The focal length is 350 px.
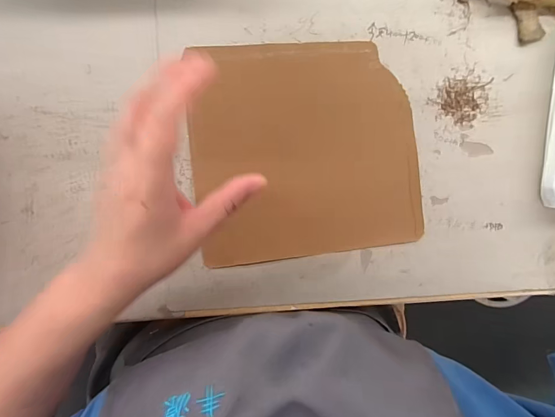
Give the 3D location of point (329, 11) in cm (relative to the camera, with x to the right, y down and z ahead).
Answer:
(5.4, -20.6, 37.2)

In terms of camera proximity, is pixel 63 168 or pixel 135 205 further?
pixel 63 168

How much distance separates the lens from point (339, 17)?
14.71 inches

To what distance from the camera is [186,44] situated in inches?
13.98

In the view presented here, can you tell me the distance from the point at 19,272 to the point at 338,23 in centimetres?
40.8

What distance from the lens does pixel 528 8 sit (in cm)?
39.3

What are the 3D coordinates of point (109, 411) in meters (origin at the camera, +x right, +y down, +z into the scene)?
(-0.108, 0.131, 0.228)

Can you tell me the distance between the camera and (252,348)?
24.1 centimetres

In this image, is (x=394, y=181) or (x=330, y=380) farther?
(x=394, y=181)

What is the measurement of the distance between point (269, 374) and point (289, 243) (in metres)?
0.151

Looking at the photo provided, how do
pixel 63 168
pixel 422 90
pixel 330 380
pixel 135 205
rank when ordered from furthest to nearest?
pixel 422 90, pixel 63 168, pixel 330 380, pixel 135 205

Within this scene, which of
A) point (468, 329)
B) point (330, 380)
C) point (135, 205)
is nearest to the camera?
point (135, 205)

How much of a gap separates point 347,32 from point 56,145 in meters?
0.316

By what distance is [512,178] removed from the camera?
40.2 cm

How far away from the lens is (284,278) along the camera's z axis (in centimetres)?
37.0

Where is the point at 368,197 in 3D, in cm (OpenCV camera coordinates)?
(9.7, -1.2, 37.7)

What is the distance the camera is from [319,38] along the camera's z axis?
0.371 meters

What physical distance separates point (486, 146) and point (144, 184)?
366 mm

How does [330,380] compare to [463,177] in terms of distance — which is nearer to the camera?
[330,380]

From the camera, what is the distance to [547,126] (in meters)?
0.401

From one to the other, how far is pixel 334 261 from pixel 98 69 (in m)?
0.306

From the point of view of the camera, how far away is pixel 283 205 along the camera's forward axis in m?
0.368

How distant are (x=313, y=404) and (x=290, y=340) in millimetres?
43
